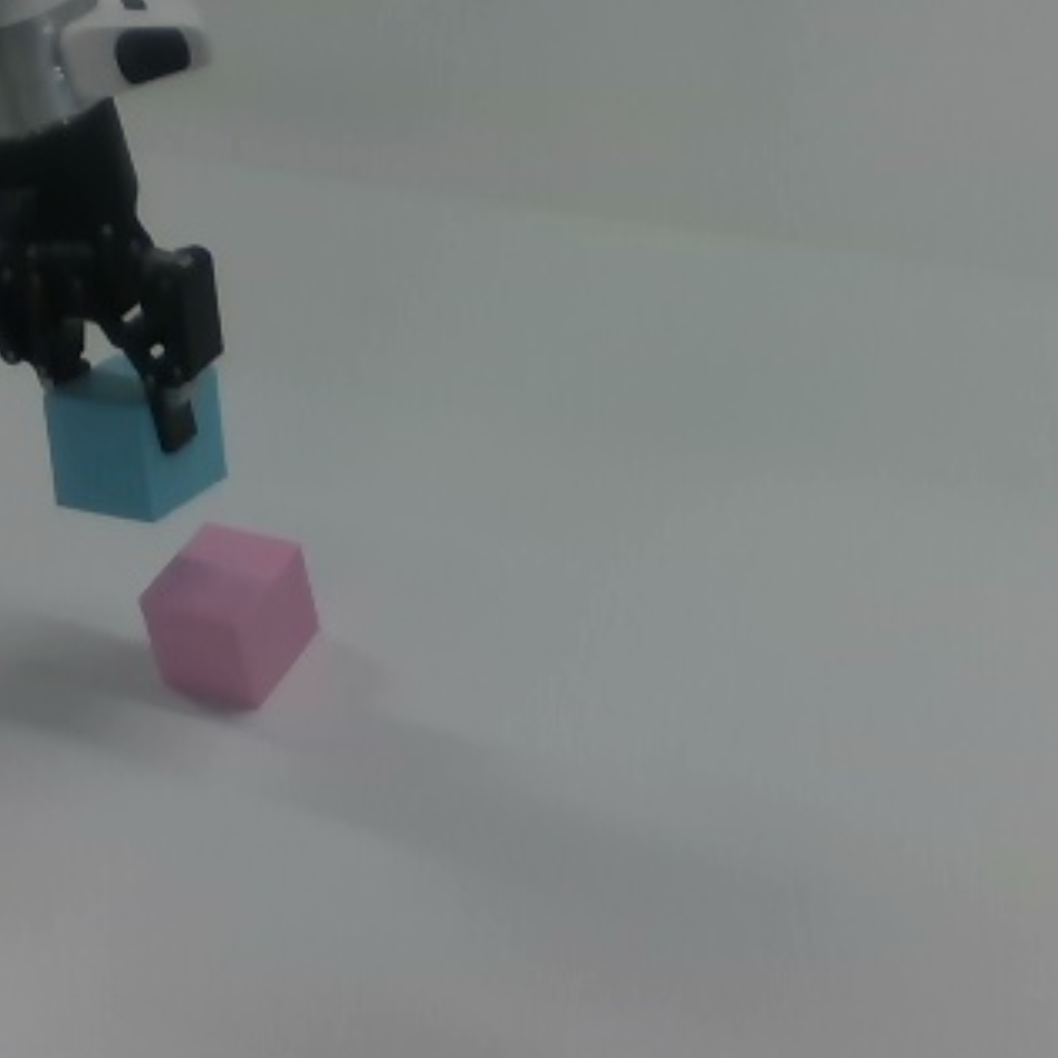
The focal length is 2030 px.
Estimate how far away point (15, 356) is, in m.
0.992
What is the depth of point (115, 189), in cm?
91.8
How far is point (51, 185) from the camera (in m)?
0.898
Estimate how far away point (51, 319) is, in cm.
97.8
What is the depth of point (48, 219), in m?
0.904
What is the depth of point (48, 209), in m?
0.902
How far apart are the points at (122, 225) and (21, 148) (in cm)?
5.8
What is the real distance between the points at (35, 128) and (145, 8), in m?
0.072
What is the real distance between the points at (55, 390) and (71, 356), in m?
0.018
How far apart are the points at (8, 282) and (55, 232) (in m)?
0.087
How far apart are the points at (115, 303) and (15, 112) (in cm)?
10.9
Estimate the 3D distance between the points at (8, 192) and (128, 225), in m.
0.058
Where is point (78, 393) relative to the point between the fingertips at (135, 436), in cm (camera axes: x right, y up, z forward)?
-2.9, 2.1, 0.4
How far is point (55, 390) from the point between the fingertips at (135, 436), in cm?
4.5
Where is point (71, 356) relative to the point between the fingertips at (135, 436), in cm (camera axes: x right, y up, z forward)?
-3.1, 3.9, 0.0
